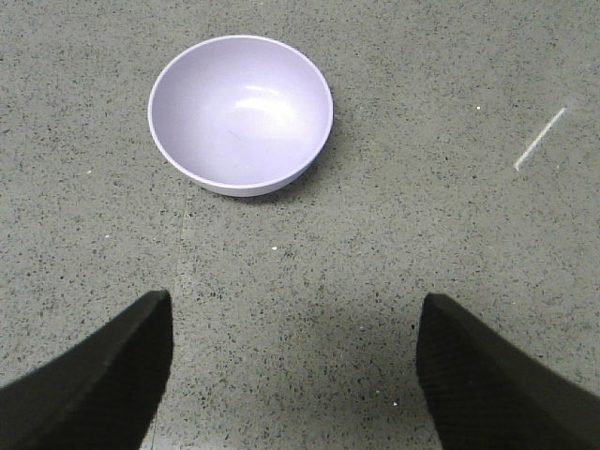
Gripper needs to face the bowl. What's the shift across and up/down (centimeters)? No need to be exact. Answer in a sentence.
The lateral and vertical move bringing the gripper in line with the bowl is 5 cm left and 1 cm up.
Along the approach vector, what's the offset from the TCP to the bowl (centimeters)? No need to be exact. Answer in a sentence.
The approach depth from the fingertips to the bowl is about 29 cm.
